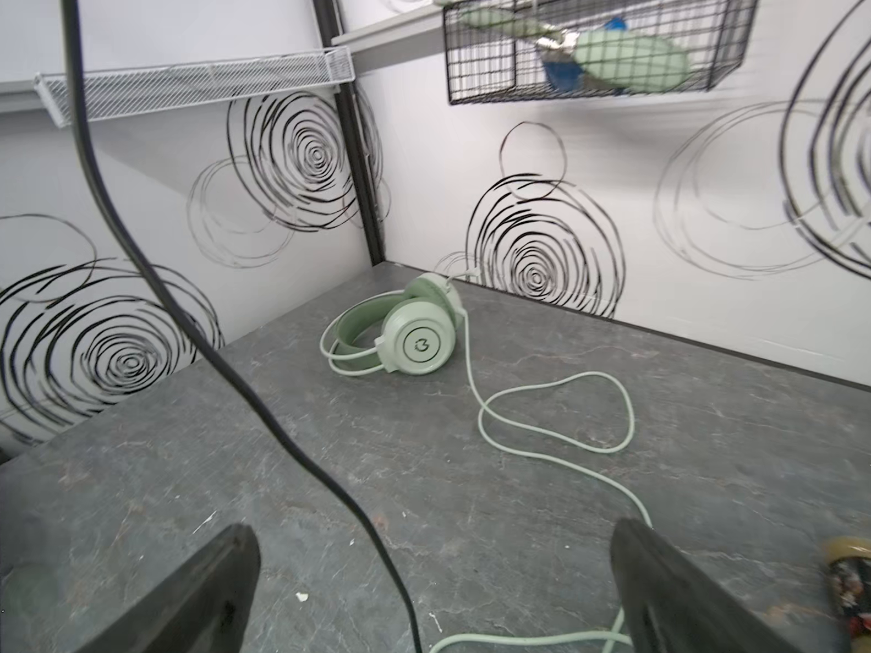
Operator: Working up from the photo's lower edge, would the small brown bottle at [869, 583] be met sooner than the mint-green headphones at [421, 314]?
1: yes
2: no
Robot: 1: yes
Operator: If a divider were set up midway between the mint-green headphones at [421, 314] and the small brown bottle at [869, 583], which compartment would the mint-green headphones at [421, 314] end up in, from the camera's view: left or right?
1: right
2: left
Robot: 2: left
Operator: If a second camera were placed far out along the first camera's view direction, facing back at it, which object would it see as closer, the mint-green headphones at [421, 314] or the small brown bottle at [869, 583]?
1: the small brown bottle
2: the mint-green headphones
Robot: 2: the mint-green headphones
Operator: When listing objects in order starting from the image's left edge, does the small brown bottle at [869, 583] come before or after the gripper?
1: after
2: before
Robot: 1: after
